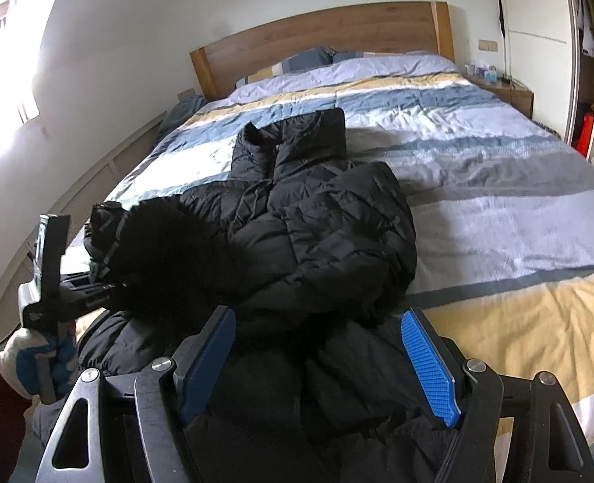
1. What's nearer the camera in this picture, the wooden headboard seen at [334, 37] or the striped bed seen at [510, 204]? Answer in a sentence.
I'd say the striped bed.
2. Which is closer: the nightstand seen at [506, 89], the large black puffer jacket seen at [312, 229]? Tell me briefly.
Looks like the large black puffer jacket.
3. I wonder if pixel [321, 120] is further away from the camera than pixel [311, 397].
Yes
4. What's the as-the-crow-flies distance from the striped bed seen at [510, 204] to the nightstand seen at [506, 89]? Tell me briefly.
roughly 1526 mm
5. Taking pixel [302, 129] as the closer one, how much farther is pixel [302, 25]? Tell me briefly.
Around 823 mm deeper.
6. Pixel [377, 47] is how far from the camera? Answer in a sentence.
That's 1409 mm.
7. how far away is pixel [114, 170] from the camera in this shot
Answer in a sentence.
The depth is 1505 mm.
